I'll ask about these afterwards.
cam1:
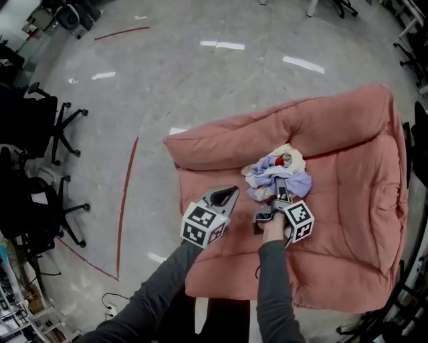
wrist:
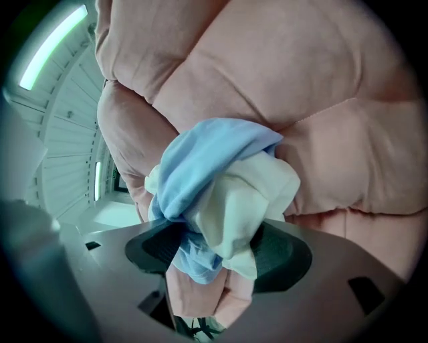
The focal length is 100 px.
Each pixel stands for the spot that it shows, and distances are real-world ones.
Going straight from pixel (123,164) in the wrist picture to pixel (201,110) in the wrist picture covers one hundred ninety-six millimetres.
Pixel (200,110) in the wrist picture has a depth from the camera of one hundred twenty millimetres.
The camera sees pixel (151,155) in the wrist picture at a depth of one hundred sixty-eight millimetres.
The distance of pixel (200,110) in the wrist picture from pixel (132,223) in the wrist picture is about three thousand seven hundred sixty-seven millimetres.
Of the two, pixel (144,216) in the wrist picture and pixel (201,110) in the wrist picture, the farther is pixel (144,216) in the wrist picture.
